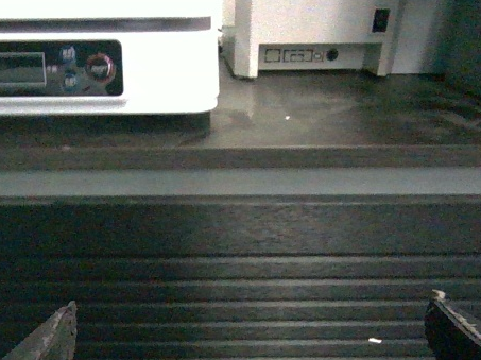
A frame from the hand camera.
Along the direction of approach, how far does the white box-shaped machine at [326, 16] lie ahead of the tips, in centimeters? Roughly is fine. 41
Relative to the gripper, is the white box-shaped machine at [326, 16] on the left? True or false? false
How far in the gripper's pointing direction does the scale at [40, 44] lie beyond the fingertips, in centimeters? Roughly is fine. 22
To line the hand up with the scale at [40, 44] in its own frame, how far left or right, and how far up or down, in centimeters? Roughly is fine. 12 left, 3 up
